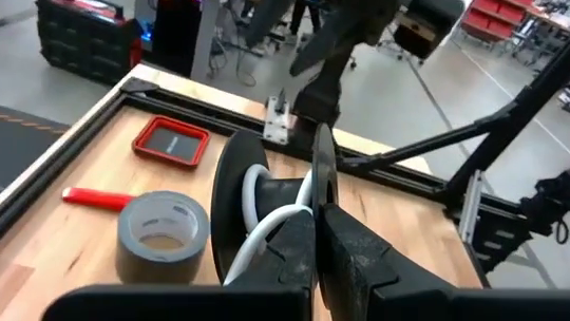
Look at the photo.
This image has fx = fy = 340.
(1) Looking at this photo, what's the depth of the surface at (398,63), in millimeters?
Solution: 4534 mm
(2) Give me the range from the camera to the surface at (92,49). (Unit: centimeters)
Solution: 197.3 cm
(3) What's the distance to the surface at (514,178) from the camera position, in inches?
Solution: 116.5 in
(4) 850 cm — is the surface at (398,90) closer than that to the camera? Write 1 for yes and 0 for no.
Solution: 1
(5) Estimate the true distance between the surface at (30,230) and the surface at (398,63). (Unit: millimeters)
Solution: 4703 mm
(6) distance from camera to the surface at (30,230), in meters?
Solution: 0.426 m
